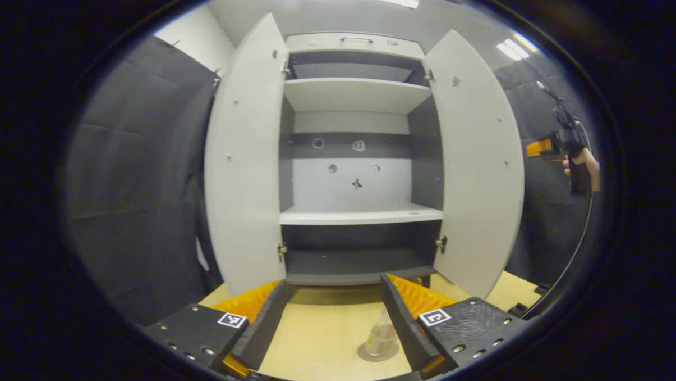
[request] please estimate depth for the spot at (321, 207)
I need it in mm. No need to be exact. Tell me briefly.
[reply] From the lens, the spot at (321, 207) is about 746mm away.
[request] From the camera, how far is the spot at (311, 282), in mm? No need to be exact. Tell me briefly.
[reply] From the lens, the spot at (311, 282) is about 449mm away.
[request] I'd like to know which is nearer the camera: the spot at (441, 143) or the spot at (353, 121). Answer in a sentence.
[reply] Looking at the spot at (441, 143) and the spot at (353, 121), the camera sits closer to the spot at (441, 143).
[request] For this image, determine the depth of the spot at (331, 123). I need it in mm. No need to be exact. Answer in a sentence.
[reply] Seen from the camera, the spot at (331, 123) lies at a depth of 714mm.
[request] How far back from the lens is the spot at (318, 193), in mm? No need to be exact. Tell me briefly.
[reply] The spot at (318, 193) appears at a camera distance of 742mm.
[request] If you stretched a string from the spot at (311, 282) straight to the spot at (331, 123), how long would it be, in mm? No need to be exact. Answer in a sentence.
[reply] The actual distance between the spot at (311, 282) and the spot at (331, 123) is close to 675mm.
